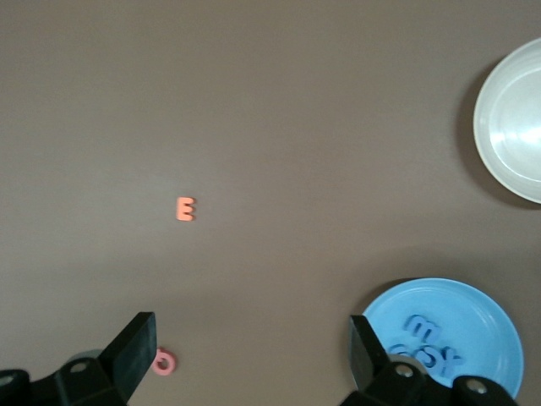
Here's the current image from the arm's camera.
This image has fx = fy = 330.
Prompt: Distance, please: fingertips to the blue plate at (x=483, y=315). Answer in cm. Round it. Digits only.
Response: 36

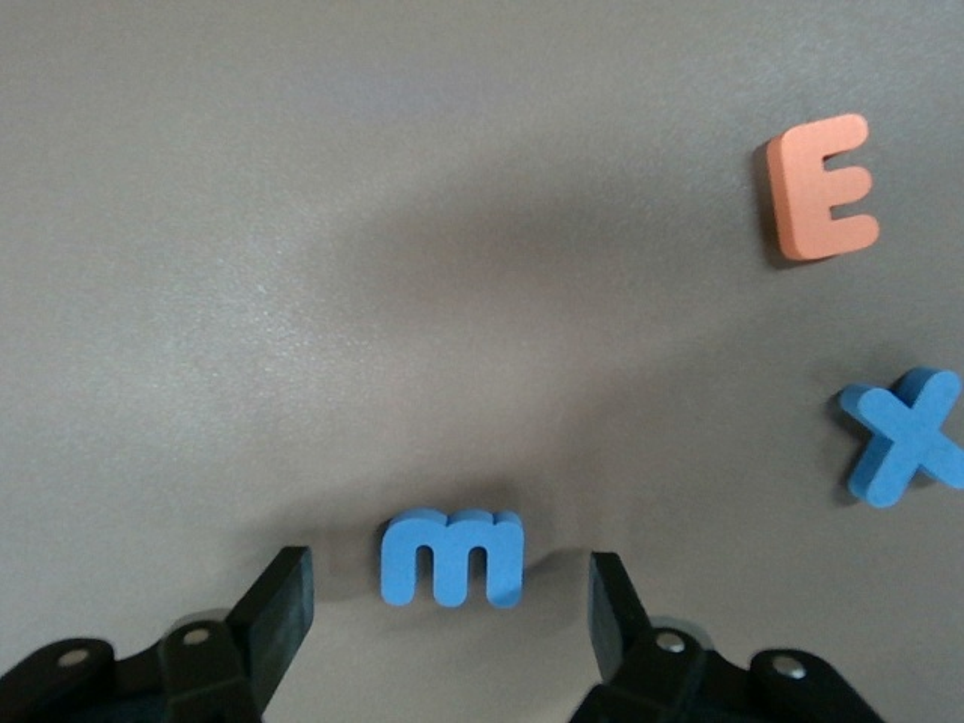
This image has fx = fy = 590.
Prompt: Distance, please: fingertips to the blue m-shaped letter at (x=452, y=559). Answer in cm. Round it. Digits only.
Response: 2

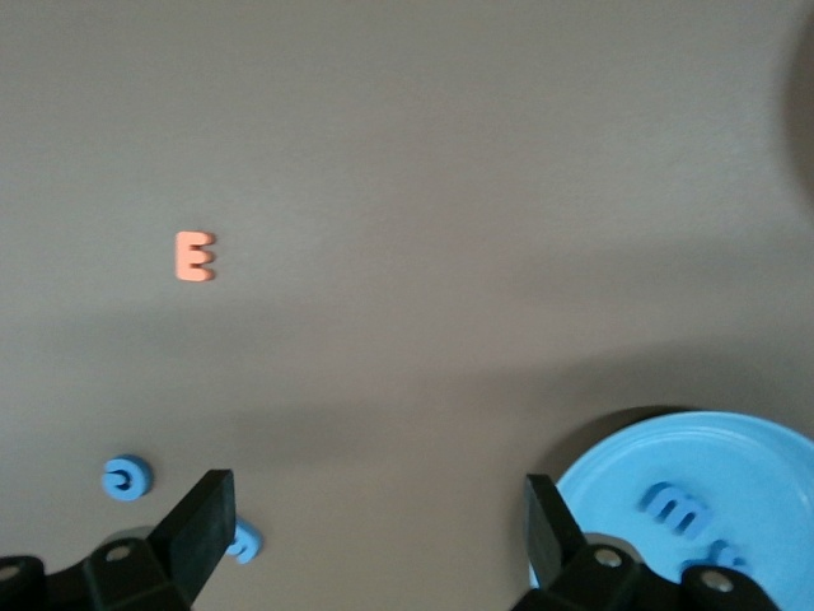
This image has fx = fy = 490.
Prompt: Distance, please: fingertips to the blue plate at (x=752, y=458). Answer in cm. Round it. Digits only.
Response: 26

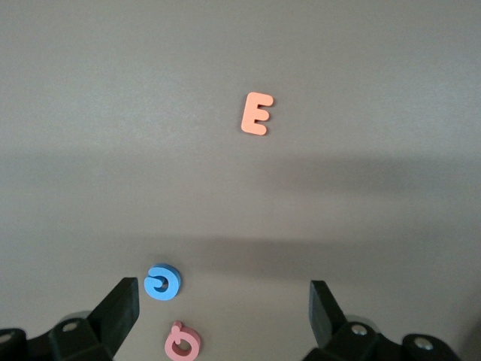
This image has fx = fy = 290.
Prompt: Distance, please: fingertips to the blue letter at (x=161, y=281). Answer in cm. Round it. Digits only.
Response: 12

